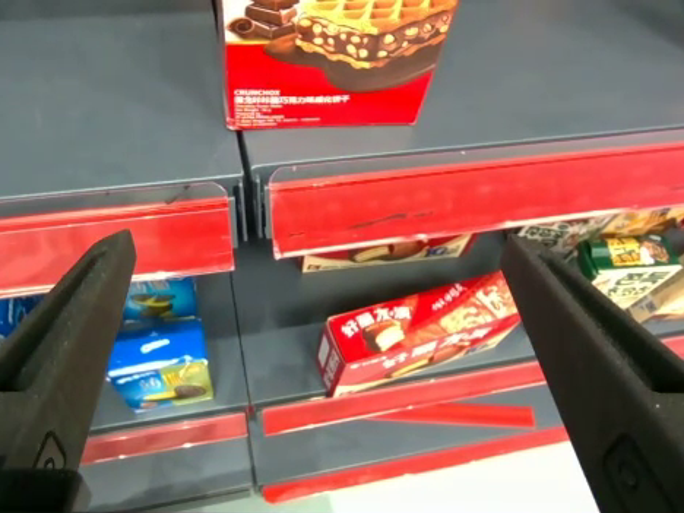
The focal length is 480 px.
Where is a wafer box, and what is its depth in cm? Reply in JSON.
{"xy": [329, 59], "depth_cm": 21.4}
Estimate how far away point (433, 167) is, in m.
0.246
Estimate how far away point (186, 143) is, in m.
0.242
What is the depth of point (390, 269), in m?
0.718
